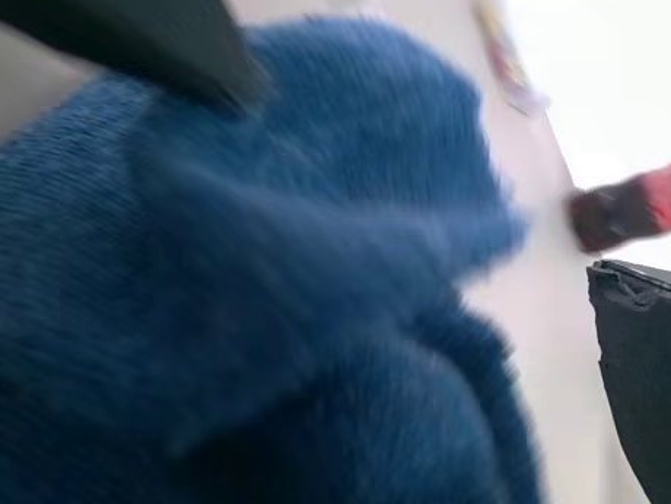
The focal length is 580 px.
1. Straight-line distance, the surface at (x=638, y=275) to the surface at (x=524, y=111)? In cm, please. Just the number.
46.9
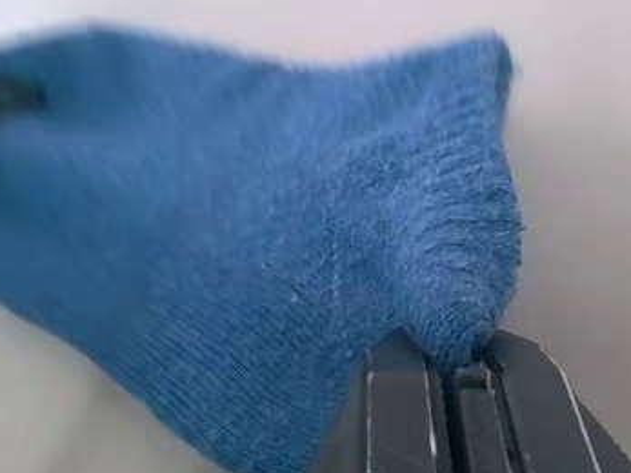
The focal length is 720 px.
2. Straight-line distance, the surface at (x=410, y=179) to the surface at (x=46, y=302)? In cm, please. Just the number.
8.4
